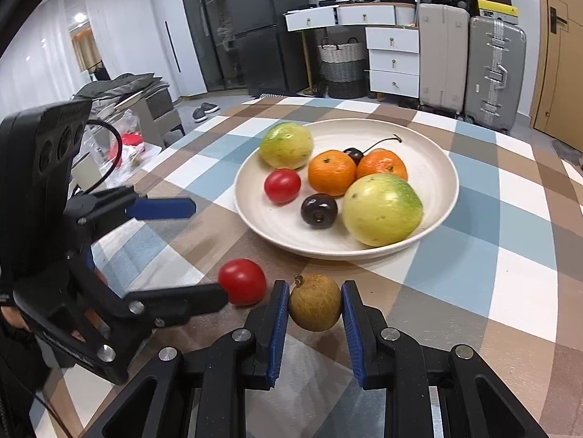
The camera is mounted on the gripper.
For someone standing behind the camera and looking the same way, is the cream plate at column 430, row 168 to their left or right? right
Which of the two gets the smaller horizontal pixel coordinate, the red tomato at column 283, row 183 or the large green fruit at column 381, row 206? the red tomato
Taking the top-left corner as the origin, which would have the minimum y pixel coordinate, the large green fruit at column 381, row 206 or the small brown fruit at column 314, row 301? the large green fruit
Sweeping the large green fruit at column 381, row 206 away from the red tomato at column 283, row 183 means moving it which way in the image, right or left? right
